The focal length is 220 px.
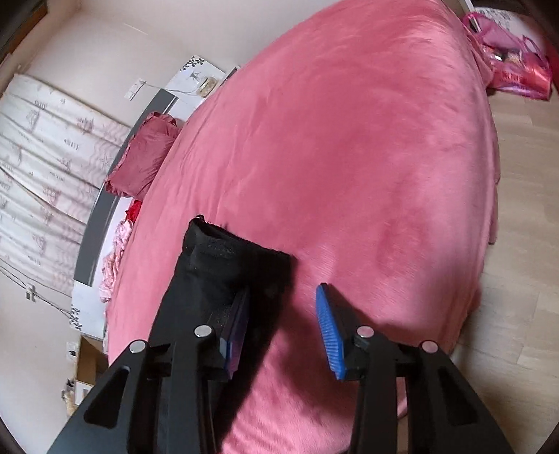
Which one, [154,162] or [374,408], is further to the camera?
[154,162]

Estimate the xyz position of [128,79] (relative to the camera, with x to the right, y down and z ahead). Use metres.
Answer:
(-1.421, -1.413, 1.372)

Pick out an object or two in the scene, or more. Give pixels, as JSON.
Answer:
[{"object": "pants", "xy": [222, 260]}, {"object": "wooden floor", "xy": [526, 196]}, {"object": "pink plastic bag", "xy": [511, 59]}]

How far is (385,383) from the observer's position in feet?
0.159

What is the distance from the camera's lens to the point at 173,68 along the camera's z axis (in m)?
1.565

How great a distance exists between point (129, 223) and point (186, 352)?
5.276 feet

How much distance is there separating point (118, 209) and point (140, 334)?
5.131 feet

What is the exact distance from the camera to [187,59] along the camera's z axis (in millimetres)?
1597

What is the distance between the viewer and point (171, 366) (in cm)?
6.2

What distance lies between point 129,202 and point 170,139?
63.4cm

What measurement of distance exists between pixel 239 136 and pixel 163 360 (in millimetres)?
397

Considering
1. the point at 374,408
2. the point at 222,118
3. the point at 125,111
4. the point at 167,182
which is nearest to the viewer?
the point at 374,408

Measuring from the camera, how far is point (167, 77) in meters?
1.569

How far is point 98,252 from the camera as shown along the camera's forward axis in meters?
1.430

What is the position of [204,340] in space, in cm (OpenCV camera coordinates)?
(-2.8, 4.3, 7.2)

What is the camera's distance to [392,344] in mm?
66

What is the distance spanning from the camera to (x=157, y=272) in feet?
1.450

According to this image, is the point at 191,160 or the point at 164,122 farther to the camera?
the point at 164,122
